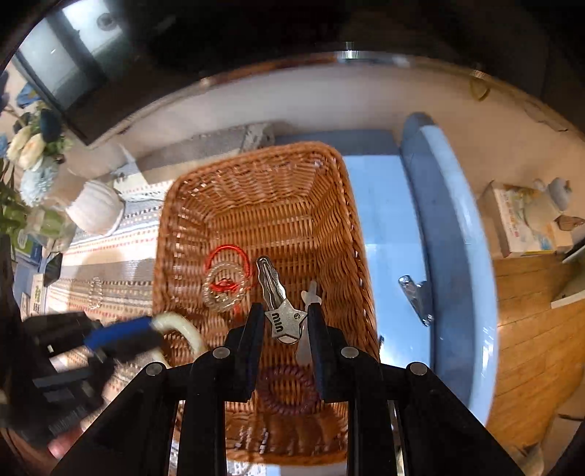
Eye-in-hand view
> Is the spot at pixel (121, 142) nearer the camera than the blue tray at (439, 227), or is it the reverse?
That's the blue tray at (439, 227).
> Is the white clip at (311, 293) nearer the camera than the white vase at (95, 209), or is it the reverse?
That's the white clip.
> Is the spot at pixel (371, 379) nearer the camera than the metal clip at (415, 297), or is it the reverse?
That's the spot at pixel (371, 379).
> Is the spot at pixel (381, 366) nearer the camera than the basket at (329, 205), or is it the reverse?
That's the spot at pixel (381, 366).
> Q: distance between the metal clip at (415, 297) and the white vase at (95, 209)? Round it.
About 0.48 m apart.
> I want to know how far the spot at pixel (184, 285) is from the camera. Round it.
0.21 m from the camera.
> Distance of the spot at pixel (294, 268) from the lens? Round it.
Estimated at 0.23 m.
